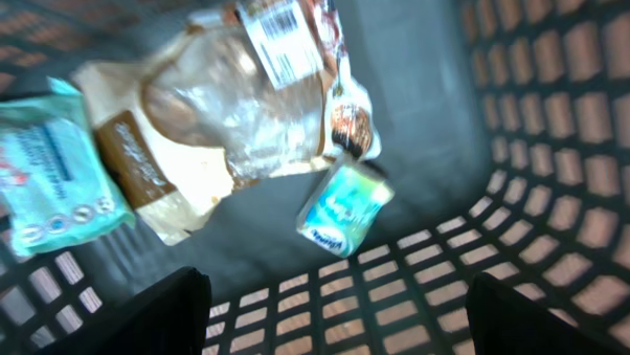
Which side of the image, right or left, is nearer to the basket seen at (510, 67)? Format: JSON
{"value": "right"}
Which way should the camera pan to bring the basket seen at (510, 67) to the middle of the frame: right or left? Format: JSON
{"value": "right"}
